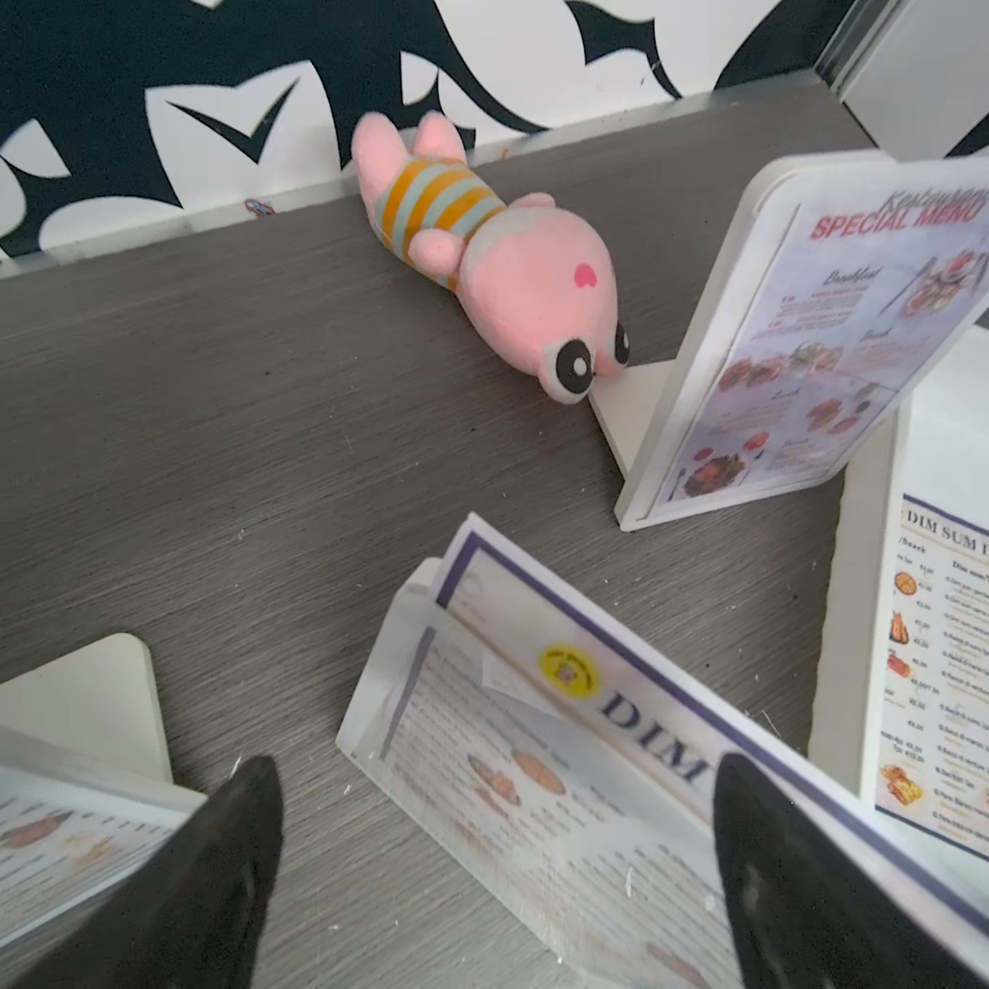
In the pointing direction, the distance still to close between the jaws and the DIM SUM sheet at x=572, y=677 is 1.0 in.
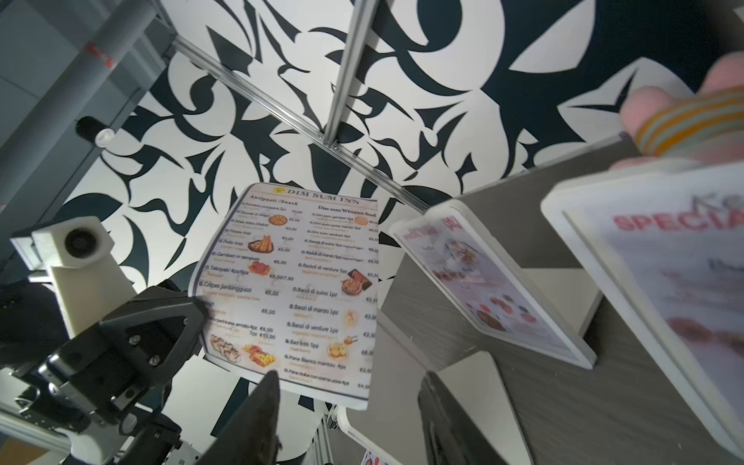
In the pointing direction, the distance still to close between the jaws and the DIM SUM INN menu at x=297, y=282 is 3.9 in.
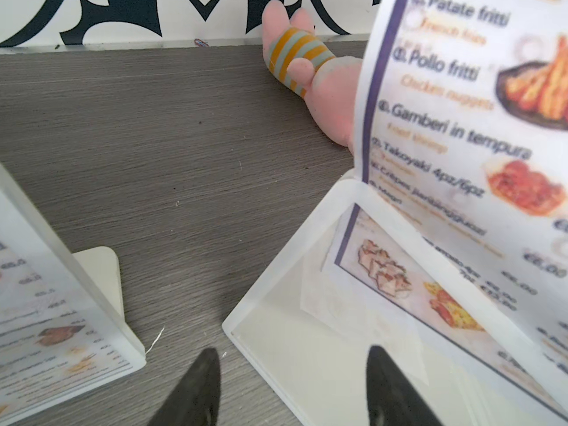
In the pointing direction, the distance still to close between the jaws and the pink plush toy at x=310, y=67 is 12.0 in.
